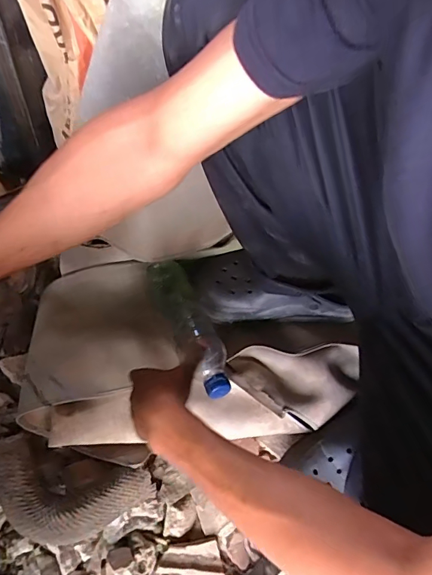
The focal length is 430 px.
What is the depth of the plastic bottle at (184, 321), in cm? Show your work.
Edge pixels: (158, 262), (226, 394)
Actual size ≈ 20.9 cm
Size in the image = √((226 − 158)² + (394 − 262)²) = 148 px
Depth = focal length × actual size ÷ size in the image = 430 × 20.9 ÷ 148 = 60.7 cm
